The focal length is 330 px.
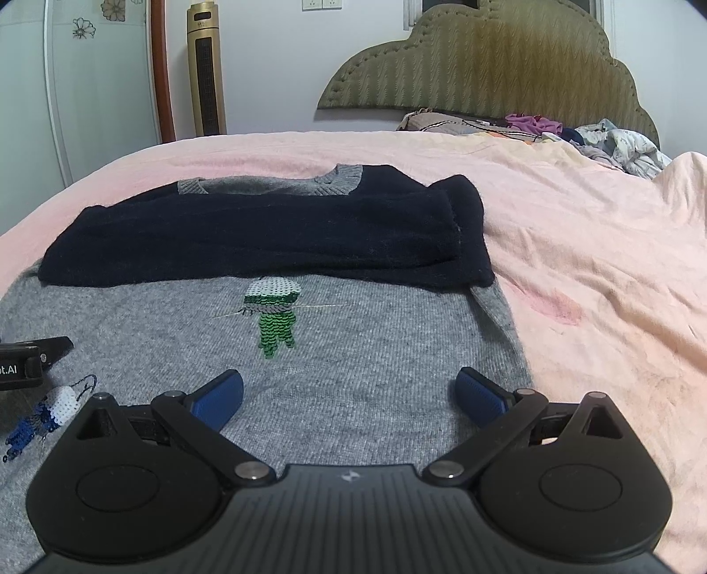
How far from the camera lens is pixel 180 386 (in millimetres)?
142

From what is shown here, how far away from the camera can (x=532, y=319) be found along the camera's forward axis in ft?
0.590

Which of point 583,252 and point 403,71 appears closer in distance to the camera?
point 583,252

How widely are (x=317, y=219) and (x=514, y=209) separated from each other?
21.1 cm

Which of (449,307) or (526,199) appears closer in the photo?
(449,307)

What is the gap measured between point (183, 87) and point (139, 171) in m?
1.151

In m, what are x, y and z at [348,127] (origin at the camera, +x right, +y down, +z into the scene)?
(-0.018, -0.791, 1.406)

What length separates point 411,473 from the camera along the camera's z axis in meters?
0.055

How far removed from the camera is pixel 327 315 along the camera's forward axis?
18.7 centimetres

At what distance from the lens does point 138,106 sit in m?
1.088

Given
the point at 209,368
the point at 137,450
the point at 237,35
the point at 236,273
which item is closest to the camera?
the point at 137,450

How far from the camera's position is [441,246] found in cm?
21.6

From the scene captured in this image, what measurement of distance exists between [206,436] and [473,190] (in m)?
0.281

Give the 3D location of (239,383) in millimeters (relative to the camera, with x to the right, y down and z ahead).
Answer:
(-49, 37, 132)

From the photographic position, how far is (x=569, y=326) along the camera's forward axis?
0.568ft

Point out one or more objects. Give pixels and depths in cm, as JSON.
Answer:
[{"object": "sweater", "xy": [354, 375], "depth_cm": 15.1}, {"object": "bed", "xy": [575, 247], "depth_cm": 23.5}]

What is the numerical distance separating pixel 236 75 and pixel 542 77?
1.484 metres

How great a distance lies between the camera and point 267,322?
0.594 feet
